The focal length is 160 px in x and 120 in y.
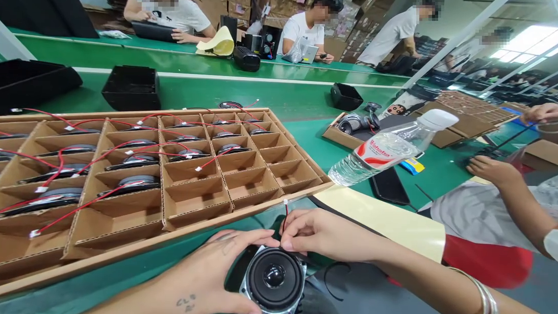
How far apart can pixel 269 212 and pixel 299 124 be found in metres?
0.349

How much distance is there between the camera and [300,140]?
0.459 meters

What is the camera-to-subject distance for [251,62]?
763 mm

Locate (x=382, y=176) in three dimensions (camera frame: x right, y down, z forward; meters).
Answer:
(0.272, 0.066, 0.446)

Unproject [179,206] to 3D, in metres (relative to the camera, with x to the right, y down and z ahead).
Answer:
(-0.156, 0.101, 0.247)

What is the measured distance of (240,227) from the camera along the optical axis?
254 mm

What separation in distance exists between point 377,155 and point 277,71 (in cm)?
147.1

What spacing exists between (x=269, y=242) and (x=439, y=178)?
553 millimetres

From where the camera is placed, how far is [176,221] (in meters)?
0.183

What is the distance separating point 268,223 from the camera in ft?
0.866

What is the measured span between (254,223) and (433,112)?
321 mm

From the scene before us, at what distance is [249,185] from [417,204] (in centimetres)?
38.1

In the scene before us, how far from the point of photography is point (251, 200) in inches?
8.61

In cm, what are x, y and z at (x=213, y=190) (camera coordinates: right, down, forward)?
(-10.4, 6.9, 25.3)

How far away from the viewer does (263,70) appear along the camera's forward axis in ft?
4.034

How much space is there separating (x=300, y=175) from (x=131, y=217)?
10.85 inches

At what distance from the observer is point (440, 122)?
0.682ft

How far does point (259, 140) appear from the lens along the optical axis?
0.328 m
